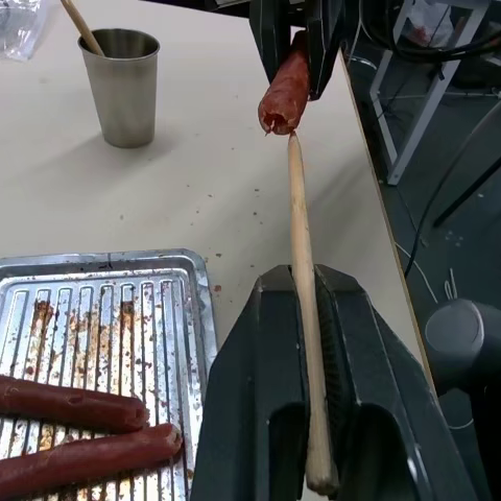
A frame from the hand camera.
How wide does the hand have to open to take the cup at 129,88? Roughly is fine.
0.05 m
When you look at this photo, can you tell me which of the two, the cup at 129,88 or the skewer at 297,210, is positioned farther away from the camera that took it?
the cup
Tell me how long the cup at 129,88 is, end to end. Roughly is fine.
0.10 m
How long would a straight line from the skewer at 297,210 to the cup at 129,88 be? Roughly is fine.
0.27 m
